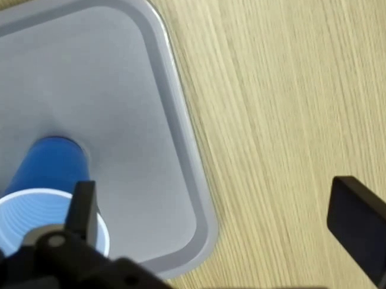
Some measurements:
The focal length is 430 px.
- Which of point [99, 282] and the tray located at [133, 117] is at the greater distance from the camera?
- the tray located at [133, 117]
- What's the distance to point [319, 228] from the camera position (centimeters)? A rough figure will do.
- The depth is 49 centimeters.
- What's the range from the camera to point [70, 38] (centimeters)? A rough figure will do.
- It's roughly 35 centimeters from the lens.
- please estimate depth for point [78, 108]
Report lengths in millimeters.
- About 377 millimeters from the camera.
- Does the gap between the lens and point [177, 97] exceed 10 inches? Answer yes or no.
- yes
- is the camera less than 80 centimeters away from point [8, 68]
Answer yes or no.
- yes
